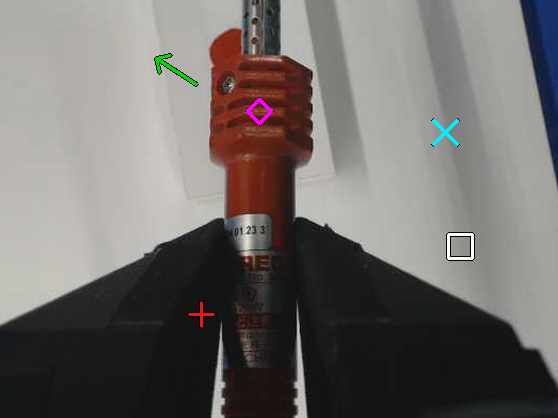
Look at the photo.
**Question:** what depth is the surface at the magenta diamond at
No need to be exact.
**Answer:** 0.15 metres

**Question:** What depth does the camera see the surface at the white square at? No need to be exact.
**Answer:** 0.26 metres

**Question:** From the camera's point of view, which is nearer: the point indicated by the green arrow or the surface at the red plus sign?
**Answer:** the surface at the red plus sign

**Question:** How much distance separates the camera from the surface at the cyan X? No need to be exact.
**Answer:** 0.26 metres

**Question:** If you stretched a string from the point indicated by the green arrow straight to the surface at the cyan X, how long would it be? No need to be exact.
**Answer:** 0.11 metres

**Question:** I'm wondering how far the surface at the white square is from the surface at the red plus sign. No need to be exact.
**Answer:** 0.16 metres

